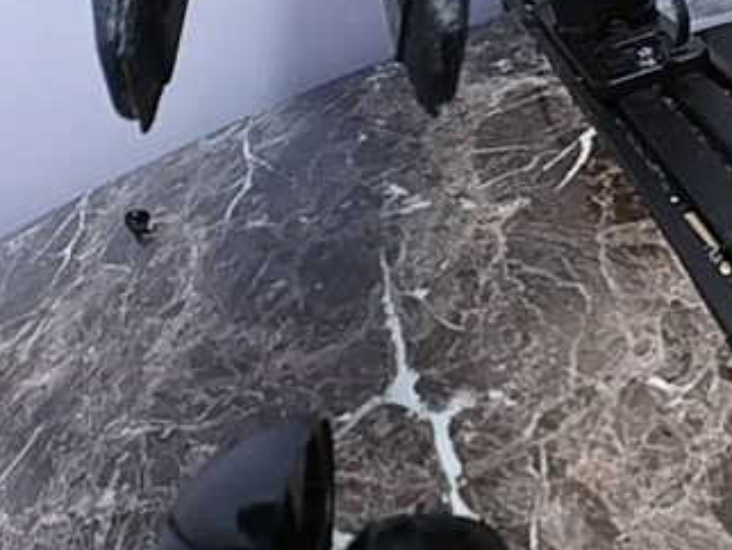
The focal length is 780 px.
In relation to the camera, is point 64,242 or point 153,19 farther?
point 64,242

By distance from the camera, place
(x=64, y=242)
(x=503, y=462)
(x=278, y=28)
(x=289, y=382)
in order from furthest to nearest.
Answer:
(x=278, y=28) > (x=64, y=242) > (x=289, y=382) > (x=503, y=462)

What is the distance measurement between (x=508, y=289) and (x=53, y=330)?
0.303m

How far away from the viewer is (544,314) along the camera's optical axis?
0.925 ft

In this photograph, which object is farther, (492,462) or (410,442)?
(410,442)

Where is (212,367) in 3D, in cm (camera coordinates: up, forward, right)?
(-4.1, 35.0, -7.0)

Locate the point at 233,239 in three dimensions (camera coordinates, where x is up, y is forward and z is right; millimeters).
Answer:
(21, 456, -78)

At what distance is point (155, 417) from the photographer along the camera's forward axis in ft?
1.104

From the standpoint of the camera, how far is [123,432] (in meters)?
0.336

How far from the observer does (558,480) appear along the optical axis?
0.218 m

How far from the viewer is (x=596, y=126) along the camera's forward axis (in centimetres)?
38.2

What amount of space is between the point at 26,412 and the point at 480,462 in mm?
273

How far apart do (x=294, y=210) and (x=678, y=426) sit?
28.6cm

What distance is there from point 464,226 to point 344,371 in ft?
0.316

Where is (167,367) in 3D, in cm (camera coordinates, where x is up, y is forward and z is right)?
(-4.4, 36.9, -9.7)

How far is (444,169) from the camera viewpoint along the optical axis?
0.413 m

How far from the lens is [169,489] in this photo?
29.1 cm

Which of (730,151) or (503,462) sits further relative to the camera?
(730,151)

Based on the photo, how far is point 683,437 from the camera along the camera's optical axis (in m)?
0.209

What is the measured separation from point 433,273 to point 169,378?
0.133 m

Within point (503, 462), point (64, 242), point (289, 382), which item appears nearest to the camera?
point (503, 462)

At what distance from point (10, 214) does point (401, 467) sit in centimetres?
68.7

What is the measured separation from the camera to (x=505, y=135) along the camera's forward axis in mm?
417
